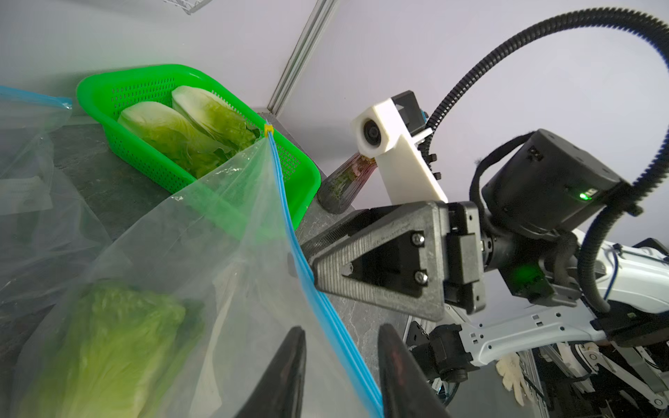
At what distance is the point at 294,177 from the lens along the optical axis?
0.580 metres

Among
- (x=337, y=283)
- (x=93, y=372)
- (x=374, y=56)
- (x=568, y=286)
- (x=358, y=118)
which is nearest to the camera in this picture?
(x=337, y=283)

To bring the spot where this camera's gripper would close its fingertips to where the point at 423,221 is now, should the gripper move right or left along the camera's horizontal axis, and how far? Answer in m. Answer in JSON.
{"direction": "right", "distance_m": 0.046}

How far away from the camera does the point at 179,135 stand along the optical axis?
1.229 ft

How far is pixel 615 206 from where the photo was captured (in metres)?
0.137

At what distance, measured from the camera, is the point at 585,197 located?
0.433ft

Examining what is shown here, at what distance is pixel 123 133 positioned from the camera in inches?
13.08

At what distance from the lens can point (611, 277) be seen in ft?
0.652

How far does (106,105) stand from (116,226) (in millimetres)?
178

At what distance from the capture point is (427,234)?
0.126 meters

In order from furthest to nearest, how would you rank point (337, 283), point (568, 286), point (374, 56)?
point (374, 56) > point (568, 286) > point (337, 283)

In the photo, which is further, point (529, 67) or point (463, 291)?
point (529, 67)

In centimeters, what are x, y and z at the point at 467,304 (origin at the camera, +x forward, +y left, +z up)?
(13.2, -7.3, -5.2)

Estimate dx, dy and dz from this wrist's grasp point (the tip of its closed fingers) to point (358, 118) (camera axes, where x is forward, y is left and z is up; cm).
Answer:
(5.3, -1.3, 10.2)

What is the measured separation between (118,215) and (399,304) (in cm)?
43.6

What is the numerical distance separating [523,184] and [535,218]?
0.023 m

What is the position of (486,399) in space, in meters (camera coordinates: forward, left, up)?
(0.620, -0.394, -0.479)

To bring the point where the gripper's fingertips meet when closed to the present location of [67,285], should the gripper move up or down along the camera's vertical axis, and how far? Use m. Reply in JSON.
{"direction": "down", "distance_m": 0.039}

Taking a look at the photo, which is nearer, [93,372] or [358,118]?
[358,118]

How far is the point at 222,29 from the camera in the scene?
1.677 ft

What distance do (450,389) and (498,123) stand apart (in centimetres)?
60.3

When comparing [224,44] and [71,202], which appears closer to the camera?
[71,202]

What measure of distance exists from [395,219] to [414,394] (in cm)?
7.6

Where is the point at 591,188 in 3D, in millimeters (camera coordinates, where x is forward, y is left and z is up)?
(128, -139, 9)

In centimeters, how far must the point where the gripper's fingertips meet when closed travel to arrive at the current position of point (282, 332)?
20.0

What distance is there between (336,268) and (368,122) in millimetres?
85

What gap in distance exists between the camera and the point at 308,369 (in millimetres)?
260
